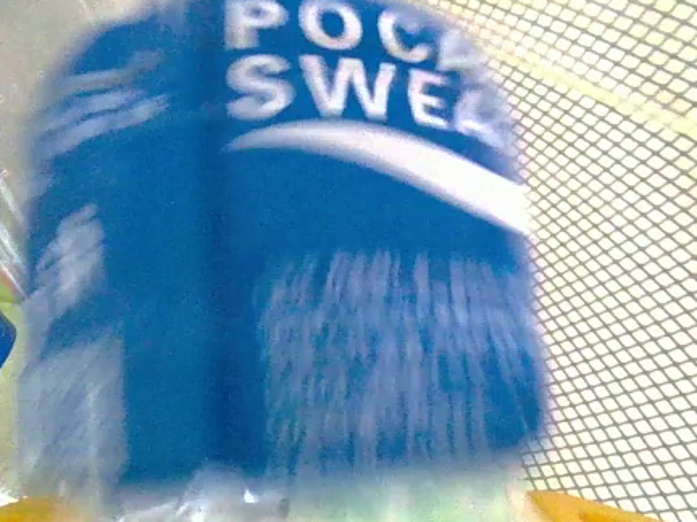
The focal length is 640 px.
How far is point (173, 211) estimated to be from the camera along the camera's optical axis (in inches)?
2.61

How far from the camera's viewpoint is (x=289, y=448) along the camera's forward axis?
0.206ft

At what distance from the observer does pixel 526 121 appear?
0.275 m

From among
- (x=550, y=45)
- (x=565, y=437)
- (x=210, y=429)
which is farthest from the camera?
(x=565, y=437)

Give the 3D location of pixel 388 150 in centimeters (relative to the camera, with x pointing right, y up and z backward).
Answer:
(0.4, 1.2, -7.1)

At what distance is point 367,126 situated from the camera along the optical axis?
0.232 feet

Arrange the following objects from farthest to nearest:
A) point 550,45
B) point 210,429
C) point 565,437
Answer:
1. point 565,437
2. point 550,45
3. point 210,429

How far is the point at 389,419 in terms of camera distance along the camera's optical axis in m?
0.066

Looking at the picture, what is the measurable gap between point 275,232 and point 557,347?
10.60 inches

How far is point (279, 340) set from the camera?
6.3 cm

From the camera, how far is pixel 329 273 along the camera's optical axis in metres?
0.065

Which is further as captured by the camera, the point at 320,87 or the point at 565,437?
the point at 565,437

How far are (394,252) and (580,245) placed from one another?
257 mm

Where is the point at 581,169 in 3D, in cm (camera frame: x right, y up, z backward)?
(10.3, 4.0, -29.6)

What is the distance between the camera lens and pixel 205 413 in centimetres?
6.1

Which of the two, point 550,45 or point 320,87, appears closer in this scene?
point 320,87

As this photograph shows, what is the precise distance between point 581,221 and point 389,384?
0.259m

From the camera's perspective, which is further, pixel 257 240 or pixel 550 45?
pixel 550 45

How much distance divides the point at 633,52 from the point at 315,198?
278 millimetres

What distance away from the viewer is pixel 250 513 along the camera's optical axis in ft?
0.210

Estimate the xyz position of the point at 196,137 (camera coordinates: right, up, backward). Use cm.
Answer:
(-1.7, 1.3, -6.8)

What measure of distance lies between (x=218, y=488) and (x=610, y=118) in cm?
28.4

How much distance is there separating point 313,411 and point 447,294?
19 mm
